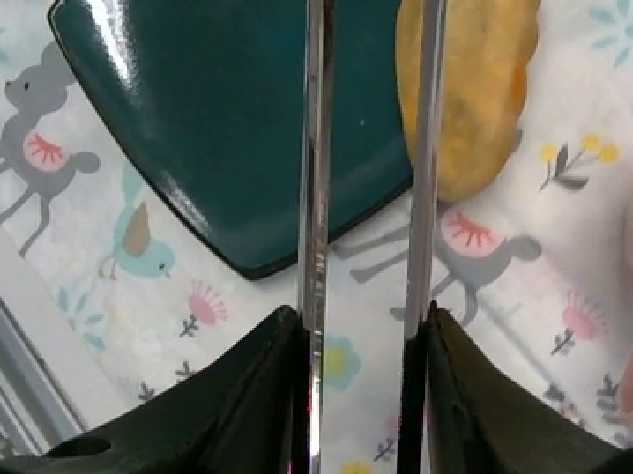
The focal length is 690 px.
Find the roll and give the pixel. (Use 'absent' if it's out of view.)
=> <471, 25>
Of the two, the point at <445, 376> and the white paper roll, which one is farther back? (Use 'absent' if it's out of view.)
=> absent
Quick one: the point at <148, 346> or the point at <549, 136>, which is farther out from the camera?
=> the point at <148, 346>
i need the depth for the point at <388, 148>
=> 30.8 cm
